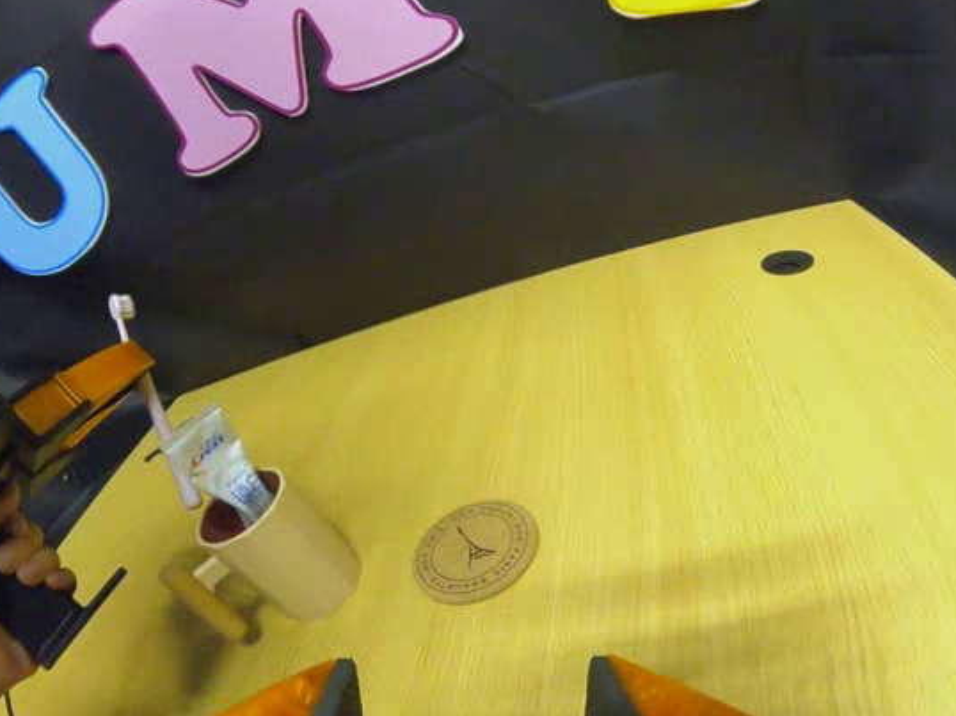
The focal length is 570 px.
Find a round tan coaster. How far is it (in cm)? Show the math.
Location: (477, 549)
Opposite edges: (418, 580), (535, 522)
Span in pixels = sqrt((535 - 418)**2 + (580 - 522)**2) = 131 px
Actual span ~ 8.4 cm
Distance = focal length * actual span / span in pixels = 570 * 8.4 / 131 = 36.5 cm
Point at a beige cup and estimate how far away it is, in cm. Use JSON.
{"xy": [286, 549], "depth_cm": 33.3}
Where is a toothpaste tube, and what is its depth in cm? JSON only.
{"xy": [208, 446], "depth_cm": 33.7}
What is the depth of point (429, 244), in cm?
63.7
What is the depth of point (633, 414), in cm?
38.4
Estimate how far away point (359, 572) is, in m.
0.376
